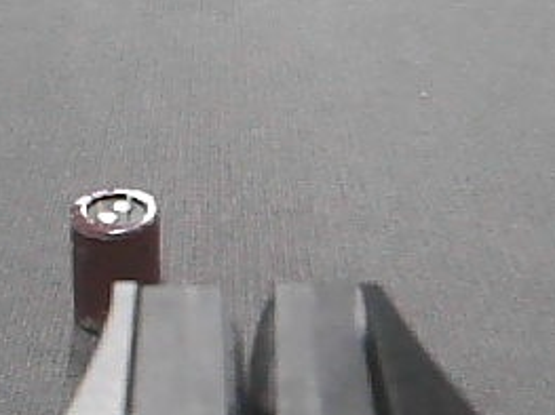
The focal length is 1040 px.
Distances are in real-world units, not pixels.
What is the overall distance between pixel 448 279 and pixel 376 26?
0.863 feet

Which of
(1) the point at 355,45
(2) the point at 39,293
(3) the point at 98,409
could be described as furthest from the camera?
(1) the point at 355,45

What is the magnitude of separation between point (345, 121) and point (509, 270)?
0.437 ft

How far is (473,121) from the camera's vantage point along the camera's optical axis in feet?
1.72

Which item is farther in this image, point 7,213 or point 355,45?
point 355,45

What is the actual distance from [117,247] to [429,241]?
0.14 meters

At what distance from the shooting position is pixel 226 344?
10.4 cm

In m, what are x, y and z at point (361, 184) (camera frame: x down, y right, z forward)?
(-0.010, 0.037, 0.463)

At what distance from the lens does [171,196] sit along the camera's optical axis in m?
0.44

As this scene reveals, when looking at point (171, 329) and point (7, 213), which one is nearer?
point (171, 329)

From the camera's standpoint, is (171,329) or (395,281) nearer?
(171,329)

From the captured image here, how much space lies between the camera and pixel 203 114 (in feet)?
1.68

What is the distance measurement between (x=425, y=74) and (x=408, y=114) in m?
0.06

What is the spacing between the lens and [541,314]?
39.1cm

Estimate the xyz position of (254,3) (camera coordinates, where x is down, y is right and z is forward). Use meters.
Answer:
(-0.130, -0.015, 0.653)

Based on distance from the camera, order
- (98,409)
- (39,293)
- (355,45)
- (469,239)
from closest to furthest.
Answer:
1. (98,409)
2. (39,293)
3. (469,239)
4. (355,45)

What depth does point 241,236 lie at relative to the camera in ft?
1.38

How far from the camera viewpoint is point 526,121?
52.9 centimetres

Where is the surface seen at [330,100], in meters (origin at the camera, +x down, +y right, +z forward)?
(-0.055, 0.027, 0.536)

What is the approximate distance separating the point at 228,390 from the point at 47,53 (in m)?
0.49

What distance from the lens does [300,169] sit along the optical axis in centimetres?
47.1

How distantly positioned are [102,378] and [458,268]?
324 mm

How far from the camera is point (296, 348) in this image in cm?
10.4
